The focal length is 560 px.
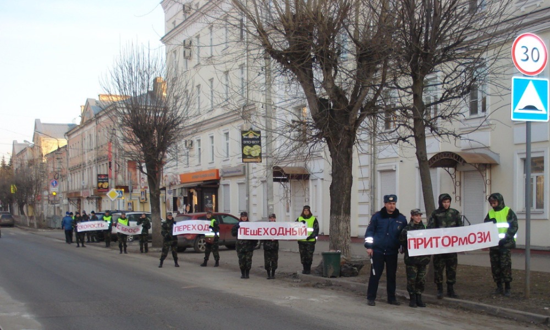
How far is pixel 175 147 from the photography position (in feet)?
88.1

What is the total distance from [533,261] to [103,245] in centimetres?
2117

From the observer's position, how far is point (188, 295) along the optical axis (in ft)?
36.8

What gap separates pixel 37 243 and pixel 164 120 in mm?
10779

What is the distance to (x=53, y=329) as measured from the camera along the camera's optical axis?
8195mm

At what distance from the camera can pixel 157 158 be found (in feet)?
80.8

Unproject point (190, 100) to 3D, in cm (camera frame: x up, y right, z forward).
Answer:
(309, -403, 2694)

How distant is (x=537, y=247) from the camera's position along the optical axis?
1712cm

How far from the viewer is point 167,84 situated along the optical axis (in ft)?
82.9

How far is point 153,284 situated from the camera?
12812 mm

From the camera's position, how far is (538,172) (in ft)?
57.3

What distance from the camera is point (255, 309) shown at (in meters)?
9.55

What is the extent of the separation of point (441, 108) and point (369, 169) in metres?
6.20

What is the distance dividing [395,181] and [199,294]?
530 inches

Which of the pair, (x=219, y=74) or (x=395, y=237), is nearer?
(x=395, y=237)

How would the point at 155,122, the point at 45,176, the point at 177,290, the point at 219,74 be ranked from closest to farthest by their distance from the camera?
the point at 177,290 < the point at 155,122 < the point at 219,74 < the point at 45,176

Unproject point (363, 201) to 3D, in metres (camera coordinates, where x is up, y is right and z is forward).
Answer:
(-1.58, 3.82, 24.42)

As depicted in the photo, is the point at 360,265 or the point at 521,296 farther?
the point at 360,265

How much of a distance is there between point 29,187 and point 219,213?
4433 cm

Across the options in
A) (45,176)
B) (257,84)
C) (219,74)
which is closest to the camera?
(257,84)

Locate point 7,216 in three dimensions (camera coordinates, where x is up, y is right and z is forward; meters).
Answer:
(-5.81, -30.21, 63.69)

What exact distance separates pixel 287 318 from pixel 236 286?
4054 mm
